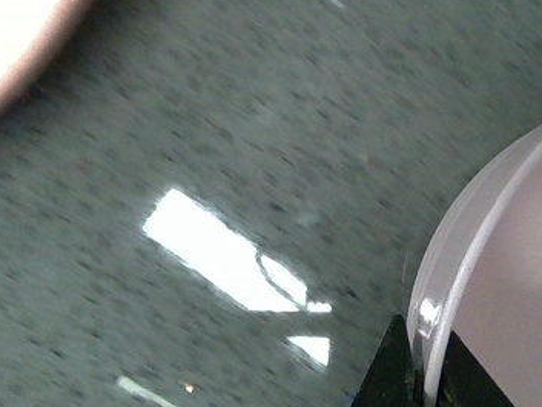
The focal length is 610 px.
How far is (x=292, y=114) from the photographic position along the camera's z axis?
0.155 metres

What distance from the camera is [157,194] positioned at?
162 mm

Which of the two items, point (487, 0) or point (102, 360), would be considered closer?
point (487, 0)

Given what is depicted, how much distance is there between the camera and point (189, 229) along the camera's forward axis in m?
0.158

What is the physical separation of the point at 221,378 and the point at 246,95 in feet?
0.238

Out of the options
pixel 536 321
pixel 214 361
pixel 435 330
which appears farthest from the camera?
pixel 214 361

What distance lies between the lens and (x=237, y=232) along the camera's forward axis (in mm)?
158

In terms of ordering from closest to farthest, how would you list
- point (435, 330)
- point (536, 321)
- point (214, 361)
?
point (435, 330)
point (536, 321)
point (214, 361)

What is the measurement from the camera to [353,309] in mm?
153

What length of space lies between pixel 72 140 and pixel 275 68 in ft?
0.185

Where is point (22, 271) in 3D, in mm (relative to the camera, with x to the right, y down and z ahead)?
(-65, 18, 171)

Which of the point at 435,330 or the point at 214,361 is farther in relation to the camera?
the point at 214,361

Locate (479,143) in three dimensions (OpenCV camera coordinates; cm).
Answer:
(5.1, -1.5, 14.5)

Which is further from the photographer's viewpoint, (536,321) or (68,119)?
(68,119)

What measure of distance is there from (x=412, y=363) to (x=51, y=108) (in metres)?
0.122

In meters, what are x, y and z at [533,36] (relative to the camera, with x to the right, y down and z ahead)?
(0.064, -0.041, 0.143)

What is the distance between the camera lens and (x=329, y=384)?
0.155 metres

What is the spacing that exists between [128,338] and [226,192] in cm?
4.6

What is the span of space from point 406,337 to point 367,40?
8.5 centimetres

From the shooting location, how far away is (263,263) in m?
0.157

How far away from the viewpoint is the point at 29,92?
16.8 cm

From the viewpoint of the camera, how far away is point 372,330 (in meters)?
0.152

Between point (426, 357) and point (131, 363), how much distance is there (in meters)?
0.101
